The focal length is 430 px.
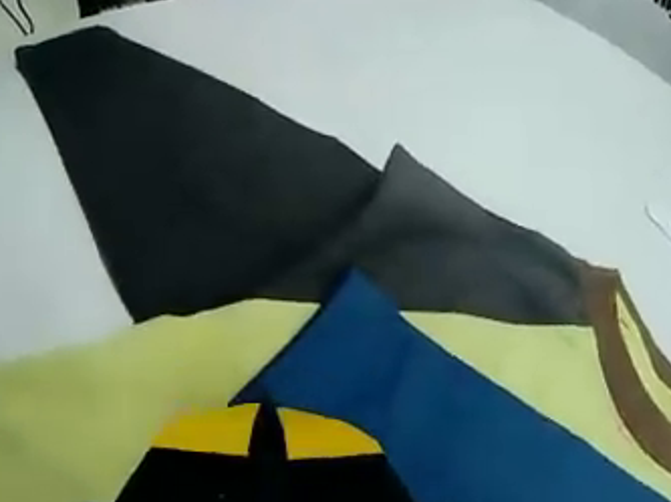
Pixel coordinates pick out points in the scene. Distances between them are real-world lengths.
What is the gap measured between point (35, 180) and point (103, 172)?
38mm

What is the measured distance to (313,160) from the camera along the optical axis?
21.1 centimetres

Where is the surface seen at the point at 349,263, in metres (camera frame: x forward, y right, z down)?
(0.163, 0.006, 0.005)

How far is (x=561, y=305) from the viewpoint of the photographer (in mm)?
174

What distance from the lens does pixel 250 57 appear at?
0.283 metres

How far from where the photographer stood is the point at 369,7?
41.5 centimetres

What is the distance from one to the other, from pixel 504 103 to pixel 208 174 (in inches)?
9.62

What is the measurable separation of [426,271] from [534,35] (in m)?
0.511

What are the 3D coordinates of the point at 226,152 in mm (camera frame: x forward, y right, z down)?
(205, -54, -50)

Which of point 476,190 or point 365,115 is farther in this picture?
point 365,115

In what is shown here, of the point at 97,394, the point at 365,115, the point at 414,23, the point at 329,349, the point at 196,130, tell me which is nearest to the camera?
the point at 97,394

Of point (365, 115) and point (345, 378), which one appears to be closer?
point (345, 378)

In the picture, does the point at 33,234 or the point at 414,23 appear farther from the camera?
the point at 414,23

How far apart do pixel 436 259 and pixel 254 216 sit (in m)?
0.079

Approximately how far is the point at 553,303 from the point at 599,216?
0.346 feet

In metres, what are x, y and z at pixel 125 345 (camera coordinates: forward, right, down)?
(0.123, -0.066, 0.032)

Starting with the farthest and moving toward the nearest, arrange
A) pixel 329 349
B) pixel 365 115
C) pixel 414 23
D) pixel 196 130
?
1. pixel 414 23
2. pixel 365 115
3. pixel 196 130
4. pixel 329 349

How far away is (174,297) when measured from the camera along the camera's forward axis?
0.147m

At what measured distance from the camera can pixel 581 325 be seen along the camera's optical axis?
0.552 feet

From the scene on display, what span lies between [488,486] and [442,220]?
0.369 ft

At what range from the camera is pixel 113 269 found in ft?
0.491

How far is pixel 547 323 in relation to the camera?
16.7 cm

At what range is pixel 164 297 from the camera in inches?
5.75
